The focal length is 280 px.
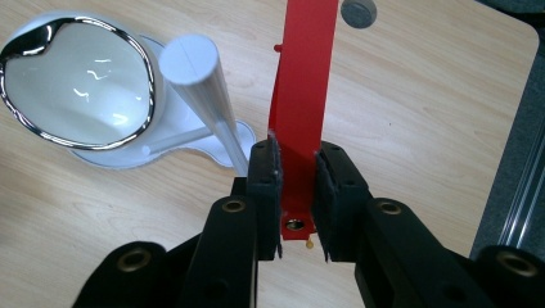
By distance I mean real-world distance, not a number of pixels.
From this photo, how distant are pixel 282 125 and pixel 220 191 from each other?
0.266 metres

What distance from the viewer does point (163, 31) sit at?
1.166 feet

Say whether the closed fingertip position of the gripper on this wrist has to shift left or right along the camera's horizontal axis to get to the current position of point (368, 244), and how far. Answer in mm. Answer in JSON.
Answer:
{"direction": "right", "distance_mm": 17}

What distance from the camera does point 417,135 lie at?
1.193 ft

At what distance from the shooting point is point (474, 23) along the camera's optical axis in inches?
15.03

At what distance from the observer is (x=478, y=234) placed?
1050 mm

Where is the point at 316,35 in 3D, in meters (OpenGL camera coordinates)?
(0.014, 0.036, -0.084)

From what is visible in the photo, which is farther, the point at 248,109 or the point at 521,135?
the point at 521,135

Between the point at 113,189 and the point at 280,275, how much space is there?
0.228 metres

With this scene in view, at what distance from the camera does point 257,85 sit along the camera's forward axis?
0.357m

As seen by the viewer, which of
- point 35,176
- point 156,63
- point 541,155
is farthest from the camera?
point 541,155

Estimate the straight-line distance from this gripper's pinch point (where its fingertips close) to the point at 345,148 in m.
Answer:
0.259

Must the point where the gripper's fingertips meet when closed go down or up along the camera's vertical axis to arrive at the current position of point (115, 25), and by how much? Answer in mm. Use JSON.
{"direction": "up", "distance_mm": 121}

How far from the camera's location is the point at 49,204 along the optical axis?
33.1 centimetres

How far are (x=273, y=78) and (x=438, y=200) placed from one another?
0.265m

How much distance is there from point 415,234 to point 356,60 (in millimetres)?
345

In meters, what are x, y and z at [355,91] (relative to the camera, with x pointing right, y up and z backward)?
(0.109, 0.081, -0.365)

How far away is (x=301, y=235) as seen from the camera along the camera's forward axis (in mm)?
110

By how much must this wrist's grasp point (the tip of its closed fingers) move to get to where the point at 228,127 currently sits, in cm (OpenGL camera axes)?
(-3.1, 2.0, -3.2)

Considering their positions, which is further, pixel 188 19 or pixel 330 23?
pixel 188 19

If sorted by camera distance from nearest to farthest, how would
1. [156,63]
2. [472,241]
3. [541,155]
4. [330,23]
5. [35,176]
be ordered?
1. [330,23]
2. [156,63]
3. [35,176]
4. [472,241]
5. [541,155]

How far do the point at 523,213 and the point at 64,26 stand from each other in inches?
56.86

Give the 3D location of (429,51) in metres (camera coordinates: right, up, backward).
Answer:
(0.213, 0.138, -0.375)

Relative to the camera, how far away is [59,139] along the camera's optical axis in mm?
254

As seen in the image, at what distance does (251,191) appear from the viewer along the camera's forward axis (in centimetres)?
7.8

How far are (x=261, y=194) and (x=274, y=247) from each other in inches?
0.67

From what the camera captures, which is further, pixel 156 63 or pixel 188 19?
pixel 188 19
